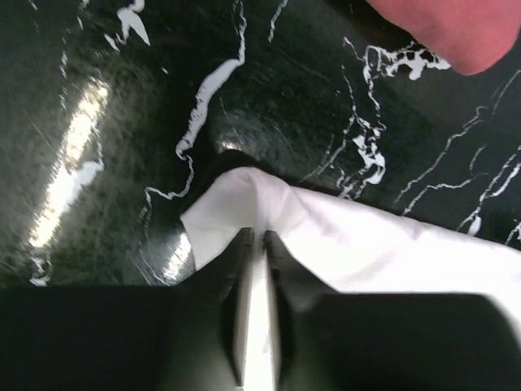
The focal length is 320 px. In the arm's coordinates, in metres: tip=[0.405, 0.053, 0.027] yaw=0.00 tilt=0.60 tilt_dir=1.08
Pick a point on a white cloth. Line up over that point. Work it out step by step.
White cloth: at (359, 248)
Where the gripper would land: (257, 239)
Error right in the image ≈ 0.062 m
Error up in the image ≈ -0.018 m
Image right, in the arm's axes = (cos(yaw), sin(yaw)) = (cos(0.00), sin(0.00)) = (1.000, 0.000)
Image up, in the arm's axes = (-sin(yaw), cos(yaw)) = (0.000, 1.000)
Move = error right * image right + error up * image up = 0.062 * (1.000, 0.000) + (-0.018) * (0.000, 1.000) = (0.062, -0.018) m
Goal = tip + move = (0.405, 0.053) + (0.062, -0.018) = (0.467, 0.035) m
Distance to move = sqrt(0.062^2 + (-0.018)^2) = 0.065 m
Lined up to begin with (within 0.02 m)? 0.065 >= 0.02, so no
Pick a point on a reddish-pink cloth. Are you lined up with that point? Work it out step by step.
Reddish-pink cloth: at (470, 32)
Where the gripper would land: (257, 239)
Error right in the image ≈ 0.083 m
Error up in the image ≈ 0.090 m
Image right, in the arm's axes = (cos(yaw), sin(yaw)) = (cos(0.00), sin(0.00)) = (1.000, 0.000)
Image up, in the arm's axes = (-sin(yaw), cos(yaw)) = (0.000, 1.000)
Move = error right * image right + error up * image up = 0.083 * (1.000, 0.000) + 0.090 * (0.000, 1.000) = (0.083, 0.090) m
Goal = tip + move = (0.405, 0.053) + (0.083, 0.090) = (0.488, 0.143) m
Distance to move = sqrt(0.083^2 + 0.090^2) = 0.122 m
Lined up (within 0.02 m)? 0.122 >= 0.02, so no
